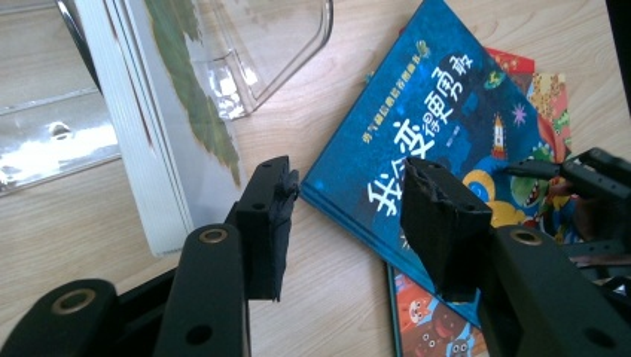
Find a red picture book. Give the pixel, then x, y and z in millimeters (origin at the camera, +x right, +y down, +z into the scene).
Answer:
[546, 89], at (252, -97, 349)

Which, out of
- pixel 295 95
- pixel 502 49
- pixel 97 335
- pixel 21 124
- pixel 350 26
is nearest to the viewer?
pixel 97 335

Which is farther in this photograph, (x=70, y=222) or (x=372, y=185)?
(x=372, y=185)

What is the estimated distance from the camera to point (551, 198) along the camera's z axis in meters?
0.333

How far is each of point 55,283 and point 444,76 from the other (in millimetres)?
324

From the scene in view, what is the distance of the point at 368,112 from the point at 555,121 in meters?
0.247

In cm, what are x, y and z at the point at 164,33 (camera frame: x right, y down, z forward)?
(-6.1, -5.9, 13.0)

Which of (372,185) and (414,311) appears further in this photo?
(414,311)

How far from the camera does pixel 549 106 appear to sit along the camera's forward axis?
0.351m

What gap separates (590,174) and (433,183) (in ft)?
0.843

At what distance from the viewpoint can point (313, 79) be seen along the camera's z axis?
26.6 centimetres

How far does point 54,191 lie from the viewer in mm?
198

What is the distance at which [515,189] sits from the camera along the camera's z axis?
313 millimetres

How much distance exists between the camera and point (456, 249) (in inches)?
3.10

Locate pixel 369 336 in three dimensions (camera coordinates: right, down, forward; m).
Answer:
(0.047, 0.138, 0.281)

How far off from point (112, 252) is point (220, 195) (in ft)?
0.367

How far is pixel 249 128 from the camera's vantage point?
24.5 centimetres

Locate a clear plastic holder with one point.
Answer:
(276,45)

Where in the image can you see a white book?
(149, 149)

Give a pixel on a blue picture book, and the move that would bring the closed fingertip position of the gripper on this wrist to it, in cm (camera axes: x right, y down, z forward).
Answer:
[438,95], offset (9.6, -7.3, 16.6)

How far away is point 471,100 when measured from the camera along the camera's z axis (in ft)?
0.961
